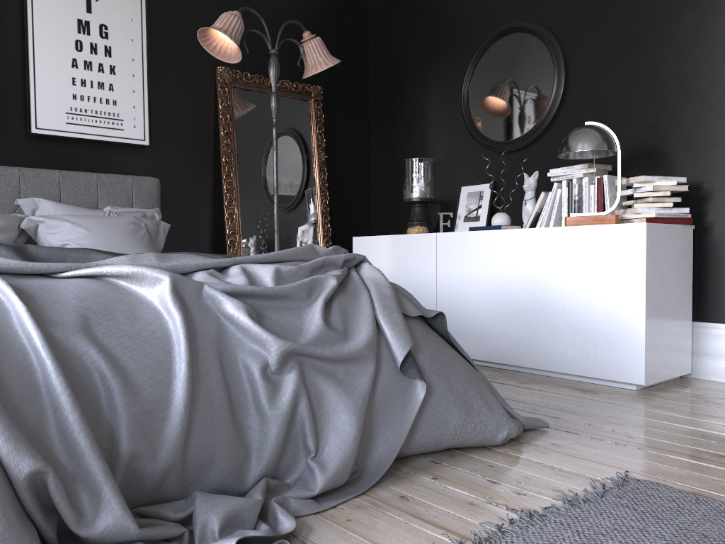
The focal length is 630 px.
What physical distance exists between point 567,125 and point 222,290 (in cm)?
312

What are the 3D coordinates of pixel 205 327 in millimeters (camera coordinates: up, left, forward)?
(-130, 474, 1897)

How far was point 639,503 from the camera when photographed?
181 cm

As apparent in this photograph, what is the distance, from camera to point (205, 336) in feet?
6.15

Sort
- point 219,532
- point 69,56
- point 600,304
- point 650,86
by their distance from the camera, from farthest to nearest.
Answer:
point 69,56 > point 650,86 > point 600,304 > point 219,532

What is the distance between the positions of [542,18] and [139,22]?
9.25 feet

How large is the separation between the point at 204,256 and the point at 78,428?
125cm

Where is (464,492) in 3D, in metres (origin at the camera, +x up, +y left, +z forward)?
(-0.64, -0.31, 1.92)

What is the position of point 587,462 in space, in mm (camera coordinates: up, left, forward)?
(-620, -784, 2191)

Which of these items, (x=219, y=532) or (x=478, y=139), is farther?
(x=478, y=139)

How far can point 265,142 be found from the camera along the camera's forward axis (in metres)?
5.04

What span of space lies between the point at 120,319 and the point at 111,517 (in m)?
0.57

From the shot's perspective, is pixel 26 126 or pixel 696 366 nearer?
pixel 696 366

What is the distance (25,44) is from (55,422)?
338 centimetres

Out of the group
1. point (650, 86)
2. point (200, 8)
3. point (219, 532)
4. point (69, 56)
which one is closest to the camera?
point (219, 532)

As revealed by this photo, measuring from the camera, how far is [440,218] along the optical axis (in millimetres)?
4858

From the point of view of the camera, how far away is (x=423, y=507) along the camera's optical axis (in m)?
1.81

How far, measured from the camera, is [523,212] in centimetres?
415

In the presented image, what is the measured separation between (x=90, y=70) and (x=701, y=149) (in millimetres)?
3867

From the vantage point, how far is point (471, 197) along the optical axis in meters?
4.87

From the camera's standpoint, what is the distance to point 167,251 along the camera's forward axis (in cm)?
462

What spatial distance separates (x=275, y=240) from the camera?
443 centimetres
